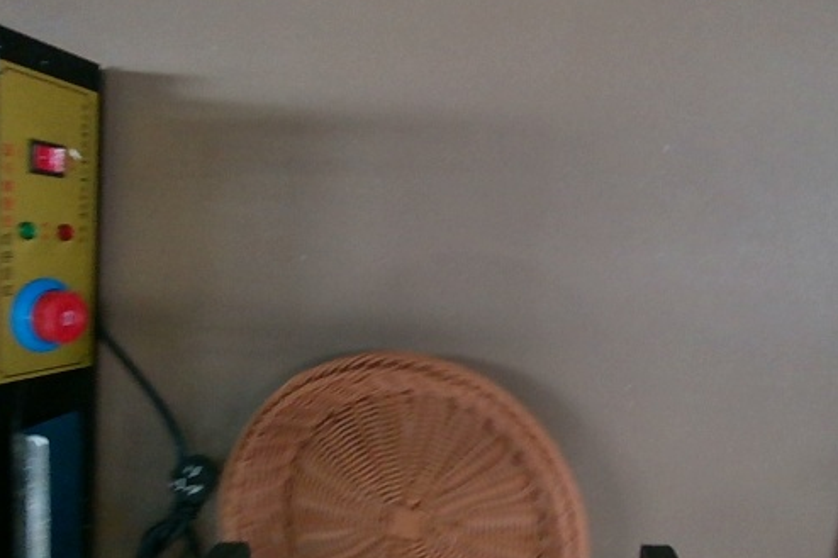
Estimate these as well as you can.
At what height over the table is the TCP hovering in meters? 0.363 metres
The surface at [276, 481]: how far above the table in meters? 0.023 metres
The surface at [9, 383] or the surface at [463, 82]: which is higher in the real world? The surface at [9, 383]
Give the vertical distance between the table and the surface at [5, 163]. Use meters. 0.104 metres
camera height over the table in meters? 0.515 metres
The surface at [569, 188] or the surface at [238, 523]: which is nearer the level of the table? The surface at [569, 188]
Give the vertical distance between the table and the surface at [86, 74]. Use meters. 0.028 metres
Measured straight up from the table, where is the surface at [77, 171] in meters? 0.038 metres
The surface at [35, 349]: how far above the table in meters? 0.079 metres
